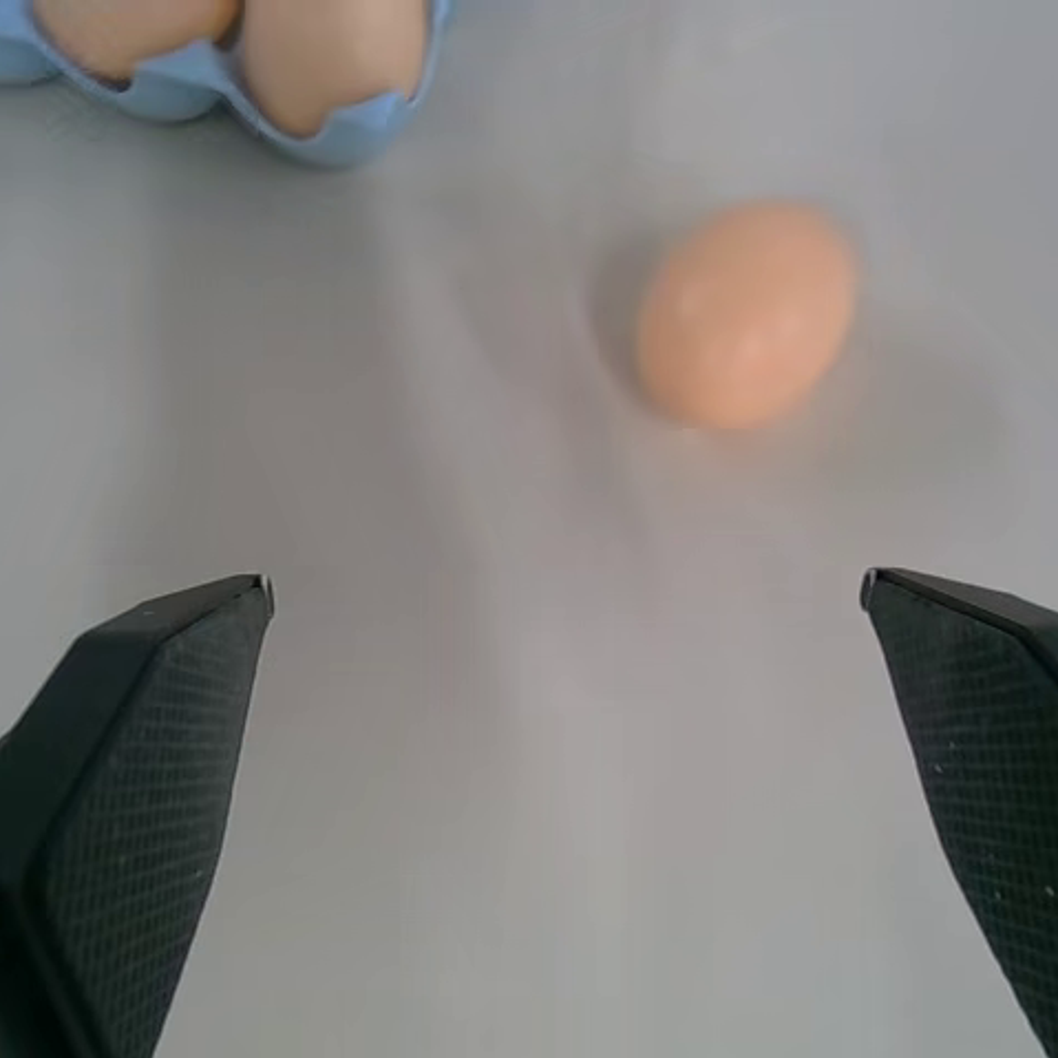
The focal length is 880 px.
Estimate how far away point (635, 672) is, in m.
0.18
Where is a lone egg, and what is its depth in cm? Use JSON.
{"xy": [745, 312], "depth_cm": 18.3}
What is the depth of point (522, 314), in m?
0.21
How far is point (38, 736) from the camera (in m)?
0.06
